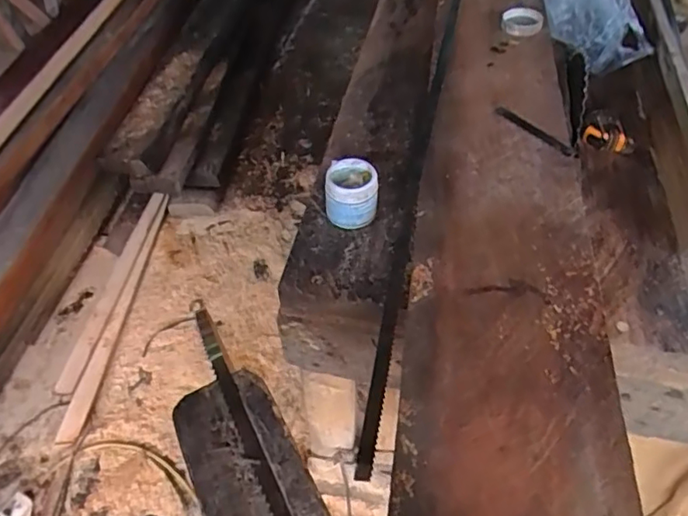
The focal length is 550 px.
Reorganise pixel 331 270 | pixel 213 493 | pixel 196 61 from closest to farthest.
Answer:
pixel 213 493 → pixel 331 270 → pixel 196 61

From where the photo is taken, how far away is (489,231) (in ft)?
2.18

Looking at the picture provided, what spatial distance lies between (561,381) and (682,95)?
20.65 inches

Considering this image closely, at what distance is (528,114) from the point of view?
0.82 m

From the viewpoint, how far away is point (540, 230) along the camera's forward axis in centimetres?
66.0

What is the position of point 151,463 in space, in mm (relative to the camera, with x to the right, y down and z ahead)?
(-474, 507, 1360)

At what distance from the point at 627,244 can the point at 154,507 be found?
3.804 feet

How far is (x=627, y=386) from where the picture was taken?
70.0cm

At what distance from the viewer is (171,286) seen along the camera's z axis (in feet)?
5.61

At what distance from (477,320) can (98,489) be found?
114.2 centimetres

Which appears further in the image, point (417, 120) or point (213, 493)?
point (417, 120)

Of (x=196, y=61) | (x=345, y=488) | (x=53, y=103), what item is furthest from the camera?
(x=196, y=61)

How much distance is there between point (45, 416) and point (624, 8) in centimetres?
159.1

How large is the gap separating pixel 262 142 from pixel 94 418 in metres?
1.11

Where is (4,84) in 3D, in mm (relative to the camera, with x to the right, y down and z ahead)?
(-1041, -532, 1689)

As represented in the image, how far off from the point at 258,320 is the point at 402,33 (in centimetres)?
90.4

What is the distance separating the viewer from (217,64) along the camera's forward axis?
2.05m

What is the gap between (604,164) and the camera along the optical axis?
83.9 cm

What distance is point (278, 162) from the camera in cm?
201.5

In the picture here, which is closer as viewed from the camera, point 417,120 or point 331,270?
point 331,270

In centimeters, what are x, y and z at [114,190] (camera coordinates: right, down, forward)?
(-77.8, -23.0, 186.8)

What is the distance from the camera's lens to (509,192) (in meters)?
0.71

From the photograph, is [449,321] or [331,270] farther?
[331,270]
